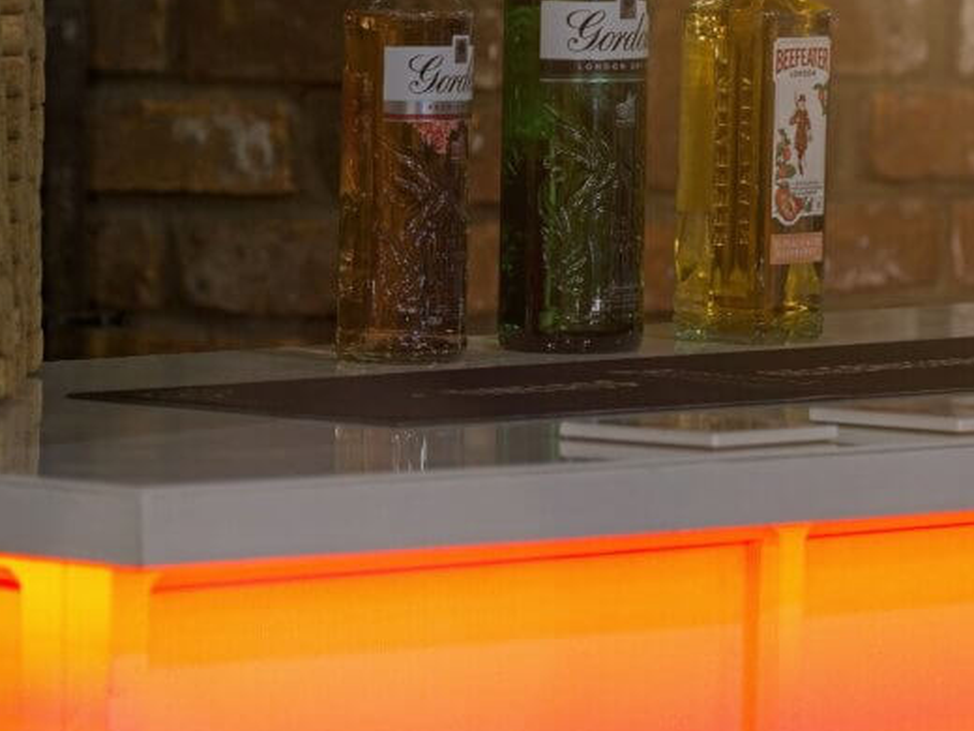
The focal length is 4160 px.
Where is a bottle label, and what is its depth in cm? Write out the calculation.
Pixel: (798, 147)
Edges: (795, 263), (802, 38)
Size in pixels = sqrt((802 - 795)^2 + (263 - 38)^2) = 225 px
Actual size: about 13.4 cm
Depth = focal length * actual size / size in pixels = 4160 * 13.4 / 225 = 247.8 cm
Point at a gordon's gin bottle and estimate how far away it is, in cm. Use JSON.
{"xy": [405, 149], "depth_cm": 235.5}
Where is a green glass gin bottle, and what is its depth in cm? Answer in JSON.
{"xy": [575, 120], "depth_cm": 240.6}
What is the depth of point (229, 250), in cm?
299.3
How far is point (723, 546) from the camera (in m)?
2.127
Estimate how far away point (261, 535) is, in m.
1.964
